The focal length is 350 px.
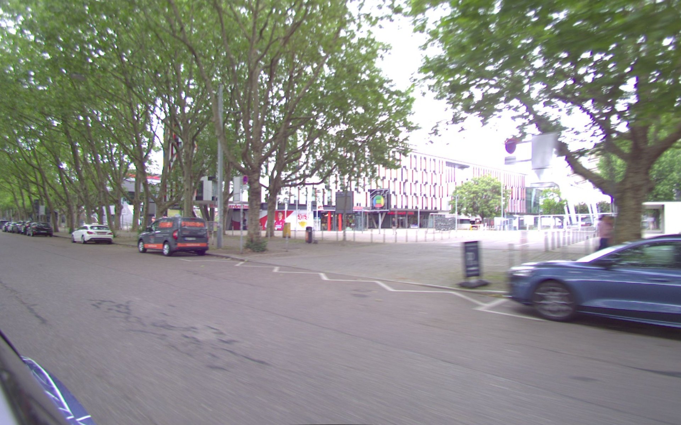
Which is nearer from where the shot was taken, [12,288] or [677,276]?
[677,276]

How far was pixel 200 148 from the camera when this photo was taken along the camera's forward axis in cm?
4088

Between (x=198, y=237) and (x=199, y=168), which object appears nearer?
(x=198, y=237)

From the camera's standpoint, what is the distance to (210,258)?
1609cm

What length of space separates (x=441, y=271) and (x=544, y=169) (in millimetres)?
4561

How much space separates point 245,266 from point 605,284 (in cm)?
1066

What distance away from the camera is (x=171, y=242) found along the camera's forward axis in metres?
15.6

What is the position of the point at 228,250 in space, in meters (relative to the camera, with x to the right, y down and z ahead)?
(-5.91, 2.09, 19.63)

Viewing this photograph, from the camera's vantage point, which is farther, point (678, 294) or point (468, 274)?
point (468, 274)

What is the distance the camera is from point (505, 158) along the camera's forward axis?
8.82 metres

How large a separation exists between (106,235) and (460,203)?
6295cm

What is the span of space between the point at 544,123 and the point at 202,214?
176 ft

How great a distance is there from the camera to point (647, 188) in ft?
42.9

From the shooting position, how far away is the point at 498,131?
22245 mm

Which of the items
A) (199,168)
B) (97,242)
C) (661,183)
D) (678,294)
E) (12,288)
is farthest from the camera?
(661,183)

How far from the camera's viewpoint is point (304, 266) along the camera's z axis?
12.9 m

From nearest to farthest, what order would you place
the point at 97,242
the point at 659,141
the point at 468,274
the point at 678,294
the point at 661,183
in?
the point at 678,294 → the point at 468,274 → the point at 659,141 → the point at 97,242 → the point at 661,183

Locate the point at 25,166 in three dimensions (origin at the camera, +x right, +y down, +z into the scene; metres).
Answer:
(-39.69, -5.52, 45.30)

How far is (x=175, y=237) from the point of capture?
1548 cm

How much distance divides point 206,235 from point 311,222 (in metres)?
41.1

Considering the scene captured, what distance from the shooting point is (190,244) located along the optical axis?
15912 millimetres

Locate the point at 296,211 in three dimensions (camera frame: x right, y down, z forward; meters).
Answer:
(-6.29, 0.12, 57.19)

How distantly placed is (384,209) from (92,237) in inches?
1101
